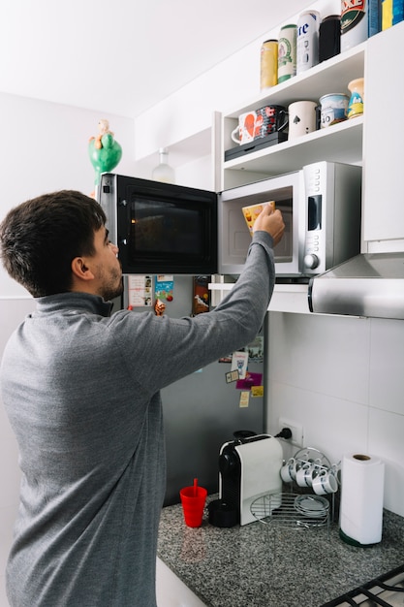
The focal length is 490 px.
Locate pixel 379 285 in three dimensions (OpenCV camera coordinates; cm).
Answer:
(31, -3, 85)

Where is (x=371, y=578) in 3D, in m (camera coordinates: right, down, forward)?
(0.41, 0.66, 1.19)

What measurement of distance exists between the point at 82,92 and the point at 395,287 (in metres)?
1.70

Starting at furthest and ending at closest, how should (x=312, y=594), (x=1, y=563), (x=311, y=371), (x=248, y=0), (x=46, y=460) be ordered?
(x=1, y=563) → (x=311, y=371) → (x=248, y=0) → (x=312, y=594) → (x=46, y=460)

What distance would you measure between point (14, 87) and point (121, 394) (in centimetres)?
167

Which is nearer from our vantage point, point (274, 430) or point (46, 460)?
point (46, 460)

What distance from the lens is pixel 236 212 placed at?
1.43 meters

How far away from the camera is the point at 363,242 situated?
41.2 inches

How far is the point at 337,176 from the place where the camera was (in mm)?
1072

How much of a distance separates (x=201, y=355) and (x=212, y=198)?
0.65 meters

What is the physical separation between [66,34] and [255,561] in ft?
5.42

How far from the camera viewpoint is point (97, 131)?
2285 millimetres

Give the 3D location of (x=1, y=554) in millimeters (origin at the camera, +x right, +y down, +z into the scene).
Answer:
(-827, 1033, 2035)

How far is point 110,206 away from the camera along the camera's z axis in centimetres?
119

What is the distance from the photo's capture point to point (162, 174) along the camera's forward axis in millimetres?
2016

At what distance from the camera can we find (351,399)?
60.1 inches

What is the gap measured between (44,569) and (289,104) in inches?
49.5

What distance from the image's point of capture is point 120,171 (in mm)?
2352

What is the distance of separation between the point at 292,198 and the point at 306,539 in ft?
3.03

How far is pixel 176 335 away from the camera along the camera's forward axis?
2.87 feet

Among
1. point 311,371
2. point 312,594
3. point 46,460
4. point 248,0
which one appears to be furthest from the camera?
point 311,371

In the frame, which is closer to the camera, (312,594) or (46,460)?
(46,460)

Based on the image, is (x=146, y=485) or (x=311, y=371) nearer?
(x=146, y=485)
